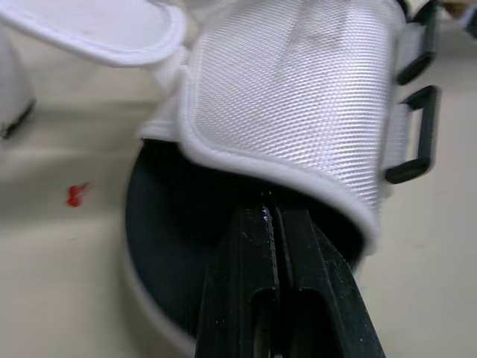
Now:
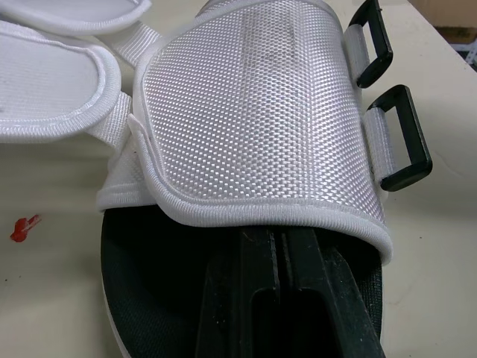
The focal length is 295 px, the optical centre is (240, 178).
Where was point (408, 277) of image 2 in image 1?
[431, 222]
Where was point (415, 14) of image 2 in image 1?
out of view
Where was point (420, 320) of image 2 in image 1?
[444, 254]
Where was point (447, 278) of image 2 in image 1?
[463, 222]
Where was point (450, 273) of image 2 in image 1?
[465, 217]
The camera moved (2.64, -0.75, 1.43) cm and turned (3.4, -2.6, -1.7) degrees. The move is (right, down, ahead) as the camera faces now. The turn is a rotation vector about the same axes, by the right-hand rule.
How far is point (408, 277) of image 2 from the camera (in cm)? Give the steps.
In image 1: (431, 222)
Lens distortion: small
Corrected for the turn = (431, 222) rotated by (-3.4, 2.6, 1.7) degrees = (451, 248)
Shift in x = 451 - 408 = 43 px
Pixels from centre = 451 - 240 = 211 px
Depth = (focal length * move right - pixels from centre * move ahead) / shift = (295 * 2.64 - 211 * 1.43) / 43 = (778.8 - 301.73) / 43 = 477.07 / 43 = 11.1 cm
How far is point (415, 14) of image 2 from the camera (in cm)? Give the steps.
In image 1: out of view, so can't triangulate
Depth by eye ~ 29.1 cm
